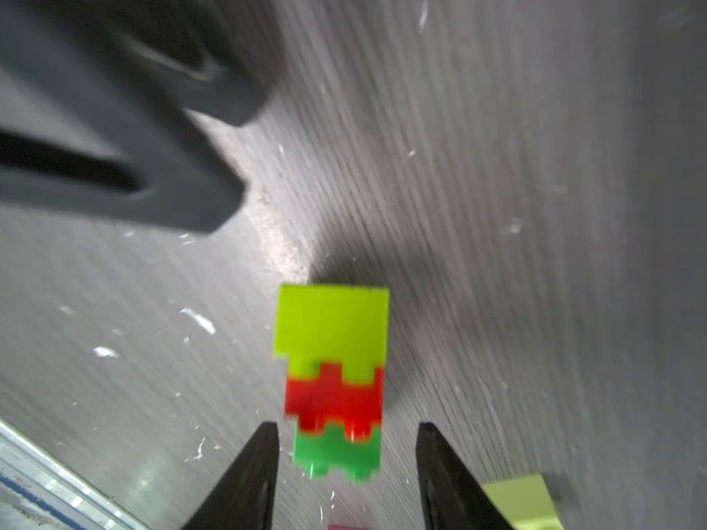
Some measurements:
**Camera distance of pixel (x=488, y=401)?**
I'd say 13.2 centimeters.

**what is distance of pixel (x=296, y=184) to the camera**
Looks like 9.7 centimeters.

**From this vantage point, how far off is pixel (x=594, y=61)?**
The depth is 7.4 centimeters.

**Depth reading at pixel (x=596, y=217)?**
Close to 9.1 centimeters.

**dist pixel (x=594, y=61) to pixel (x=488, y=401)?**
11.9 centimeters

